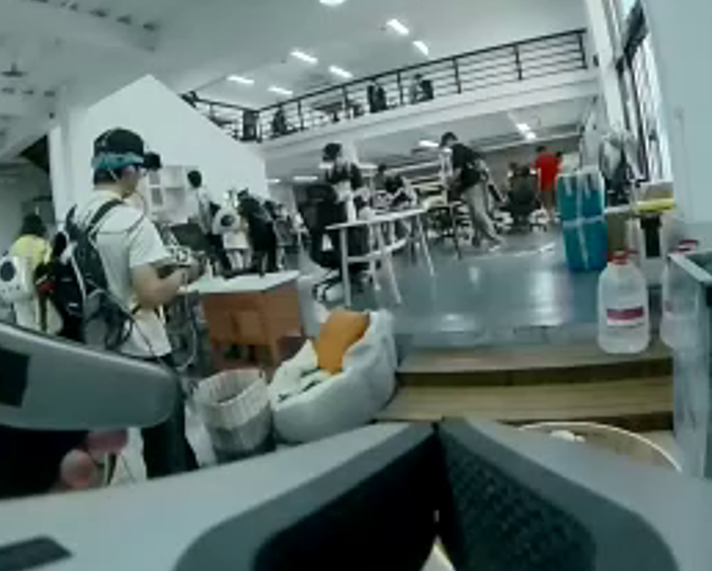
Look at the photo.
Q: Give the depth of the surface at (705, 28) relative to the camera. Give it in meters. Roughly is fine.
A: 1.46 m.
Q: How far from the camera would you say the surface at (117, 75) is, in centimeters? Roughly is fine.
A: 344 cm.
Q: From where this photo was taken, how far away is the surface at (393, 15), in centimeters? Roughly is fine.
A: 620 cm.
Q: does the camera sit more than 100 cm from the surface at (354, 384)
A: Yes.
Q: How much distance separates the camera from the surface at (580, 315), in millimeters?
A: 2317 mm.
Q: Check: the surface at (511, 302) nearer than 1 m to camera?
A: No.
